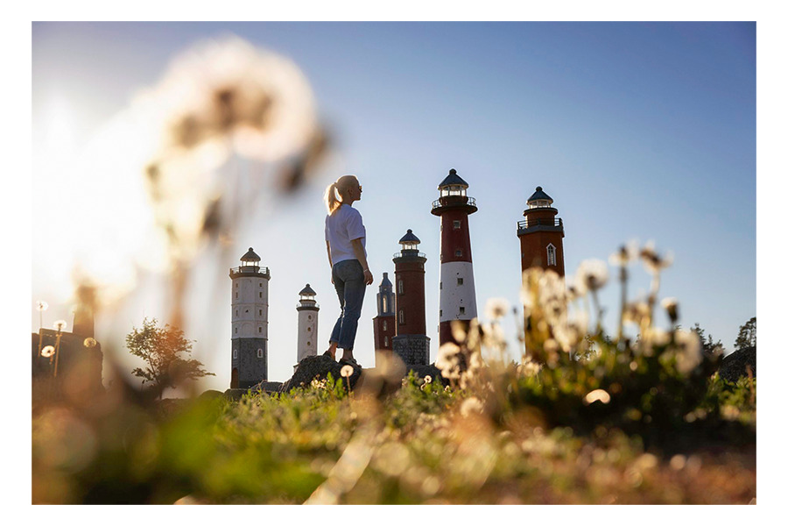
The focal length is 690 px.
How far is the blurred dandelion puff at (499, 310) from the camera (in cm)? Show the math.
Opposite edges: (484, 309), (510, 309)
Real span: about 16.3 cm
Span in pixels = 510 - 484 = 26 px
Distance from the camera = focal length * real span / span in pixels = 690 * 16.3 / 26 = 432.6 cm
